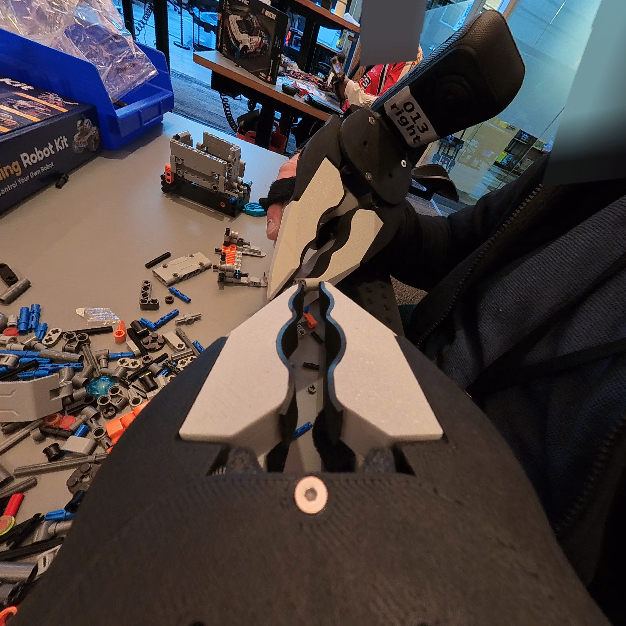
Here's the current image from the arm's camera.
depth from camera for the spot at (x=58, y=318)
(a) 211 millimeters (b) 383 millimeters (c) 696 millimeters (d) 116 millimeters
a

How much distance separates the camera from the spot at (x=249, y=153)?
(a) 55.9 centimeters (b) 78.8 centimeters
a

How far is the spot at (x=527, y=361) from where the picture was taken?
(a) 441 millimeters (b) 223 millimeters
b

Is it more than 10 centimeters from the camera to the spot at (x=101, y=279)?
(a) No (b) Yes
b

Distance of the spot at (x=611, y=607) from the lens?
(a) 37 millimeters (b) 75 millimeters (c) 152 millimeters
c

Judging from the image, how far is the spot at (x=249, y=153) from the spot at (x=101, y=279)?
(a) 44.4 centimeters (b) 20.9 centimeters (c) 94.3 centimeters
a

